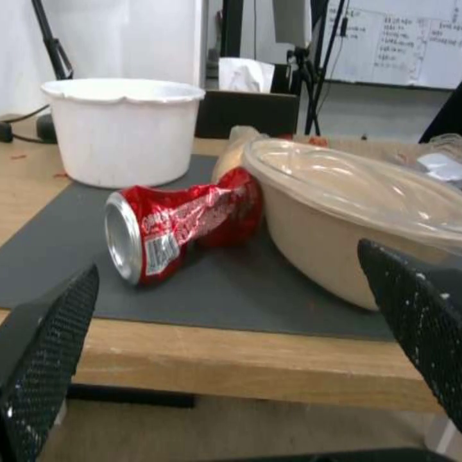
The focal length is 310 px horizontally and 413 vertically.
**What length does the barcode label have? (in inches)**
About 1.1 inches.

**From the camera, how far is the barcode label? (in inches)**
9.3 inches or so.

